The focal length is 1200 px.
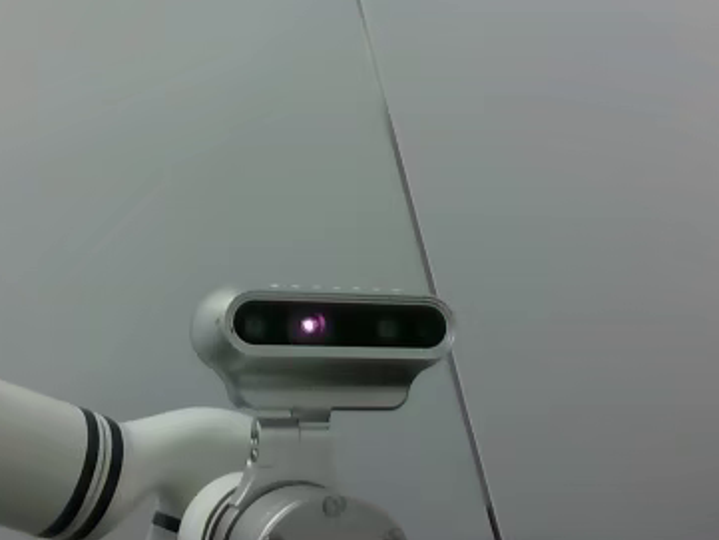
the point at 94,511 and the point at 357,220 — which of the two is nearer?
the point at 94,511

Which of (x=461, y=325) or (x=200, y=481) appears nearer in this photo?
(x=200, y=481)

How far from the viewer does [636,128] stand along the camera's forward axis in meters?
0.750

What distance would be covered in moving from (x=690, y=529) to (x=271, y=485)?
0.367 meters

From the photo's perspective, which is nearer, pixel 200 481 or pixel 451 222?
pixel 200 481

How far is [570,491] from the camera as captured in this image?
2.386ft

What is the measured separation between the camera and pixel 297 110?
0.722 metres

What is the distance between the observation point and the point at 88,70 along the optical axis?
0.706 meters

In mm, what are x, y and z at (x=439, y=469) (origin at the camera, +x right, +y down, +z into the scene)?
(47, 119, 720)

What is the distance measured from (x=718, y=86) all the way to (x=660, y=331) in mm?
157

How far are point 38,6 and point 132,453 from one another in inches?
12.80

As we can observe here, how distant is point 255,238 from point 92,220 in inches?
3.80

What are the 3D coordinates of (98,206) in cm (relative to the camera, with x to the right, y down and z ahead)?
(-15.3, -3.8, 70.3)

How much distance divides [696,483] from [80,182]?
0.408m

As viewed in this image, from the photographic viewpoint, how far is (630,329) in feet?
2.423

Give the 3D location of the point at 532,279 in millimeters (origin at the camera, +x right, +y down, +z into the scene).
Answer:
(104, 6, 734)

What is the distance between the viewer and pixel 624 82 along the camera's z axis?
29.58 inches

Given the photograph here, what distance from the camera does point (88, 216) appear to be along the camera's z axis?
702 millimetres

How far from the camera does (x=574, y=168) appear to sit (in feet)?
2.435

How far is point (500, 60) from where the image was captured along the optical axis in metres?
0.741

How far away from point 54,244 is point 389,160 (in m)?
0.205
